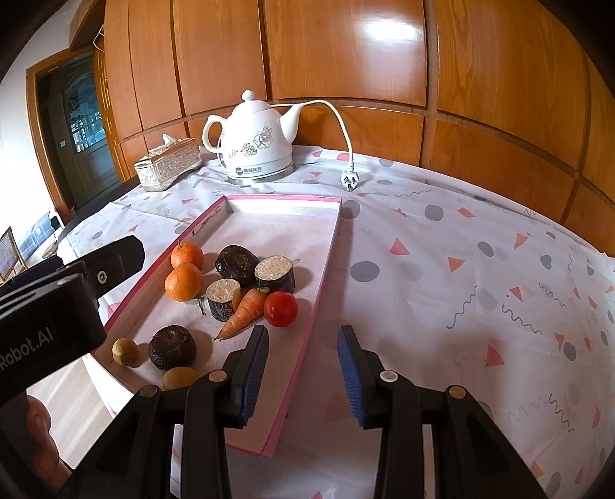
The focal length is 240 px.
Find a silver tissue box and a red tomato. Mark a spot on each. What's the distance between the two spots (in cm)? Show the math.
Silver tissue box: pixel (167, 164), depth ≈ 49.7 cm
Red tomato: pixel (280, 308), depth ≈ 18.3 cm
Offset in the image plane ≈ 44.6 cm
Depth offset = 49.7 - 18.3 = 31.4 cm
Distance = √(offset in the image plane² + depth offset²) = √(44.6² + 31.4²) = 54.5 cm
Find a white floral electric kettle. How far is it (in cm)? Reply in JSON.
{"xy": [257, 141], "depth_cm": 39.3}
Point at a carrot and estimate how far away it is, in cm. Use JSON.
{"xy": [243, 313], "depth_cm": 19.2}
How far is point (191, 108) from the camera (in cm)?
59.3
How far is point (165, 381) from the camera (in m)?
0.137
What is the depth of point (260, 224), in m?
0.324
